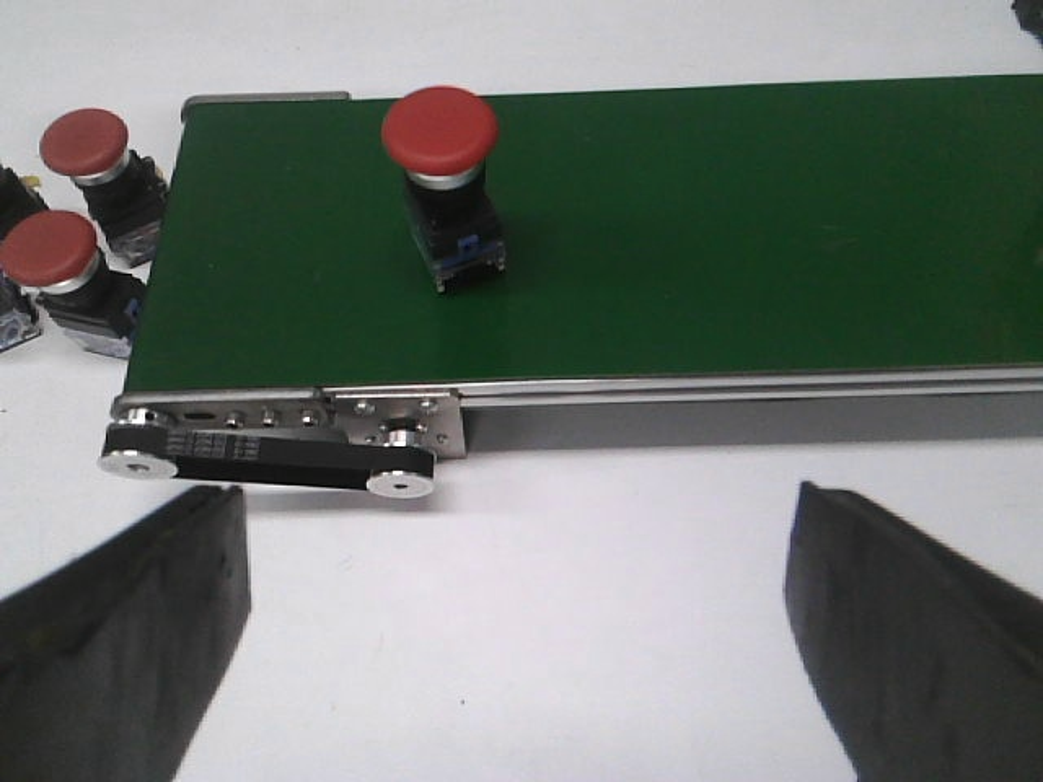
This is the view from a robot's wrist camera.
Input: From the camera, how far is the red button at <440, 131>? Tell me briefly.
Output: 10.4 in or so.
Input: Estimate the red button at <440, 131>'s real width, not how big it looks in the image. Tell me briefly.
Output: roughly 1.5 in
